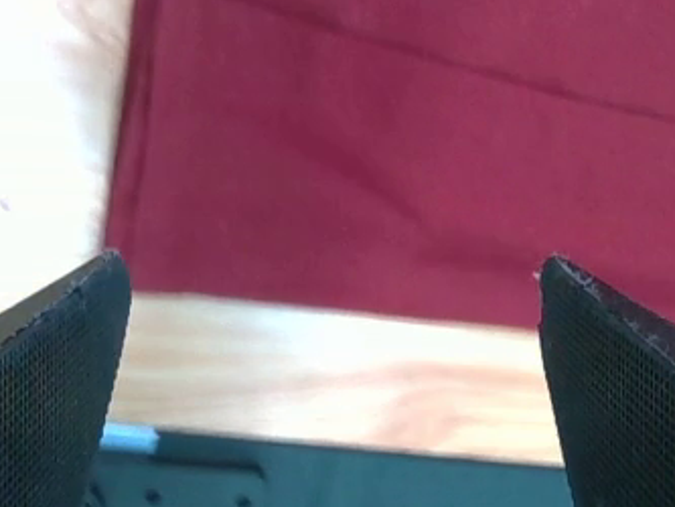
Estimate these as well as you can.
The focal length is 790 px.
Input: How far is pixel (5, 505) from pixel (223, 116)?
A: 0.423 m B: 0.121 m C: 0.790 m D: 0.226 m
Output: D
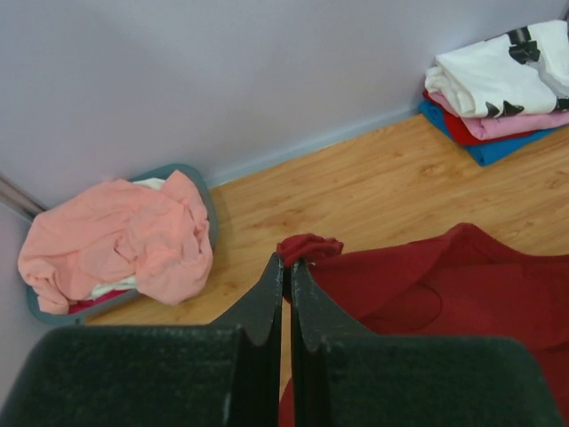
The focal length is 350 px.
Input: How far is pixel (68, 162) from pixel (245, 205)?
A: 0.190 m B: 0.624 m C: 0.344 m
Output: C
